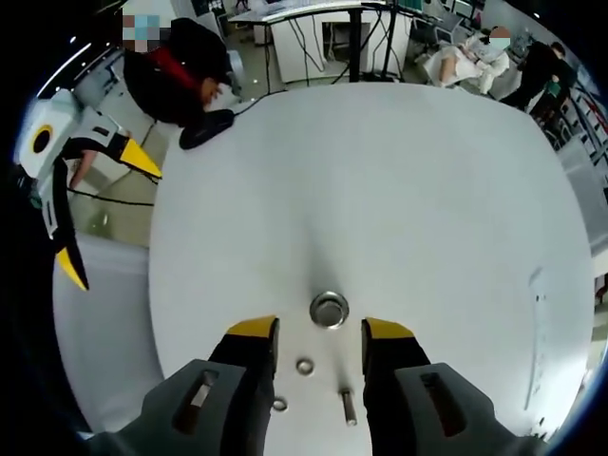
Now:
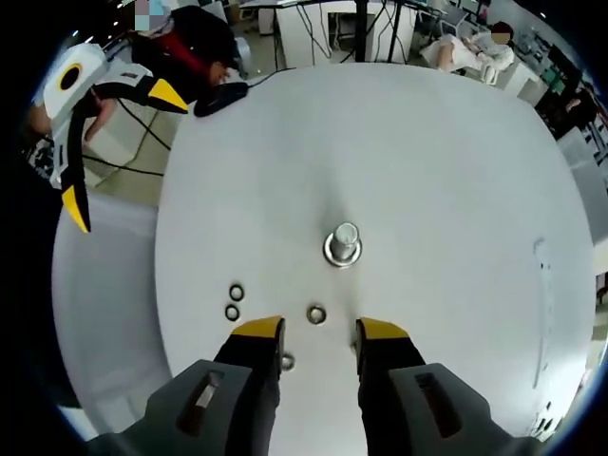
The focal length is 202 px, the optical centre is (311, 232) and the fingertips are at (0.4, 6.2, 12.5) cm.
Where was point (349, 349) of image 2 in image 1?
[336, 394]
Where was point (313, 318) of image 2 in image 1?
[301, 369]
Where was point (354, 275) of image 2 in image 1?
[342, 331]
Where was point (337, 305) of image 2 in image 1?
[325, 358]
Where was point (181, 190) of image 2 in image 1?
[170, 232]
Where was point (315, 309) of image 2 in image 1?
[304, 362]
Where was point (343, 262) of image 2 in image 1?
[330, 324]
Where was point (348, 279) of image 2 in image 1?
[335, 337]
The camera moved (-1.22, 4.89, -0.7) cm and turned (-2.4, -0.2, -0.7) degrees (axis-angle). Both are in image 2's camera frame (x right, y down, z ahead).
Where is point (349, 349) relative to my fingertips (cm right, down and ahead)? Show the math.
In image 1: (336, 394)
Lens distortion: too large to triangulate
Depth by eye ~ 17.3 cm
Right of the camera ~ 3.7 cm
Down from the camera ~ 11.5 cm
Offset = (right, down, depth) - fingertips = (3.7, 11.5, 17.3) - (0.4, 6.2, 12.5) = (3.3, 5.3, 4.8) cm
Would closing now pinch that exact spot? no
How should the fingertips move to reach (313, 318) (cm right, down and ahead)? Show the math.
In image 1: (301, 369)
Lens distortion: too large to triangulate
Depth by eye ~ 18.6 cm
Right of the camera ~ 0.2 cm
Down from the camera ~ 8.4 cm
Offset = (right, down, depth) - fingertips = (0.2, 8.4, 18.6) - (0.4, 6.2, 12.5) = (-0.2, 2.2, 6.1) cm
Would closing now pinch that exact spot? no
